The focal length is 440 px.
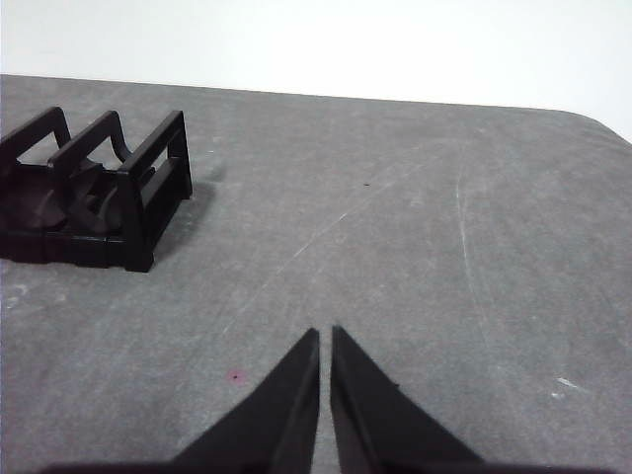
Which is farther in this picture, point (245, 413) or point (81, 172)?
point (81, 172)

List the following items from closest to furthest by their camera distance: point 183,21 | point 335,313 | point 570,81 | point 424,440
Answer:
point 424,440, point 335,313, point 183,21, point 570,81

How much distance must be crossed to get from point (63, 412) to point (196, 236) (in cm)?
16.3

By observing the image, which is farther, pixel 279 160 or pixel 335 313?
pixel 279 160

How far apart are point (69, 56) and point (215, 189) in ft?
1.389

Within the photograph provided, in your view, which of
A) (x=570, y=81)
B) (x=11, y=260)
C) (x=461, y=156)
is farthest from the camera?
(x=570, y=81)

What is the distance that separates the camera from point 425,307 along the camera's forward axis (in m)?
0.308

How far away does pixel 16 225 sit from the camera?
310 millimetres

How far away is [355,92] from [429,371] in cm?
52.4

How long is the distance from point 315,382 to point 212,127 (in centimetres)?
49.7

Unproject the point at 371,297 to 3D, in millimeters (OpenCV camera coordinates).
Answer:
(34, 44, 312)

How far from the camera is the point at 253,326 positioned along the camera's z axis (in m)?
0.282

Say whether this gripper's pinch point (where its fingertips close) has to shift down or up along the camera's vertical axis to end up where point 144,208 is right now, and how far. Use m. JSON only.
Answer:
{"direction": "up", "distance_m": 0.048}

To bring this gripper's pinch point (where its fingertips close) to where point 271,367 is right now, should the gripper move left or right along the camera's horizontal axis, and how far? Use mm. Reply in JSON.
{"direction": "left", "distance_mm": 31}

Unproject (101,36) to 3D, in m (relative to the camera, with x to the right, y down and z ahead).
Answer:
(-0.321, -0.289, 0.646)

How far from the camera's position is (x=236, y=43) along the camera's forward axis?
65.2 cm

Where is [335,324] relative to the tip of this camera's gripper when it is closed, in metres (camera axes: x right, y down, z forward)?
(0.006, 0.028, 0.165)

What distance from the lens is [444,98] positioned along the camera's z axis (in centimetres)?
69.6

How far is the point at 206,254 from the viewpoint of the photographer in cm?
33.9

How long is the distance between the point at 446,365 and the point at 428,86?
52.6 centimetres

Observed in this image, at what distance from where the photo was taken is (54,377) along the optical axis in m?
0.240

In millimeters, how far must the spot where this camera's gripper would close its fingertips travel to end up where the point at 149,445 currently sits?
142

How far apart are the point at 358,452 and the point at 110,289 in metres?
0.265

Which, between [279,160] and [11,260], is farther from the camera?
[279,160]

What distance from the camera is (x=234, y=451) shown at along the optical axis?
0.069 m

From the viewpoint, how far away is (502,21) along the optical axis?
0.636 metres

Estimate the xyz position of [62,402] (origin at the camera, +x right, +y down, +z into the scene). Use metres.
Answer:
(-0.133, 0.085, 0.228)
